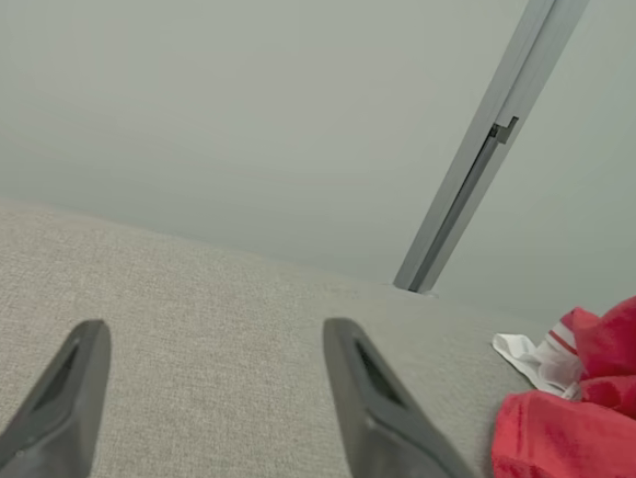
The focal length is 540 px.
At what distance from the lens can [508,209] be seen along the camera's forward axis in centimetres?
78.9

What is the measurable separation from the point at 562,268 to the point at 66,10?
2.428 feet

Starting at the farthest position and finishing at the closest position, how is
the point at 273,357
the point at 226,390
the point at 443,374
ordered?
the point at 443,374, the point at 273,357, the point at 226,390

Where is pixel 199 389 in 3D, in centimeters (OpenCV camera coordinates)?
(-5.8, 7.5, 25.6)

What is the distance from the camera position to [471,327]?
447mm

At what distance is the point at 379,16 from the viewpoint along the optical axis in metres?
0.648

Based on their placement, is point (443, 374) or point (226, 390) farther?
point (443, 374)

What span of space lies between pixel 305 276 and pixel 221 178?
0.988 feet

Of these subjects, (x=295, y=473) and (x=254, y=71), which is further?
(x=254, y=71)

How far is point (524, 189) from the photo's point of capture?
0.779m

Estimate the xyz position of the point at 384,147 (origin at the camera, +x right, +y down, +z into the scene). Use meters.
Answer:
(0.081, -0.113, 0.712)

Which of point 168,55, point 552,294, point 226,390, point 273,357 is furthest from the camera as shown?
point 552,294

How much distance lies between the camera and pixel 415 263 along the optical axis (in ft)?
2.620

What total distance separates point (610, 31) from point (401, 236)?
0.335 metres

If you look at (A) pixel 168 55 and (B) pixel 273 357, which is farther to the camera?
(A) pixel 168 55

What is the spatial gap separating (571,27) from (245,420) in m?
0.647

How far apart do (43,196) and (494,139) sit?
587 mm

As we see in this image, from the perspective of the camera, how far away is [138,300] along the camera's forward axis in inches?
12.29

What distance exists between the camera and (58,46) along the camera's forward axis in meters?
0.595

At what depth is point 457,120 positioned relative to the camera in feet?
2.341

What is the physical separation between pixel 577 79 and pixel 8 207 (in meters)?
0.666

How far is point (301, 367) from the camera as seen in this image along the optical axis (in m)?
0.304

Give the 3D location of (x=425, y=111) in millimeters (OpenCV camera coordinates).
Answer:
(127, -153, 703)
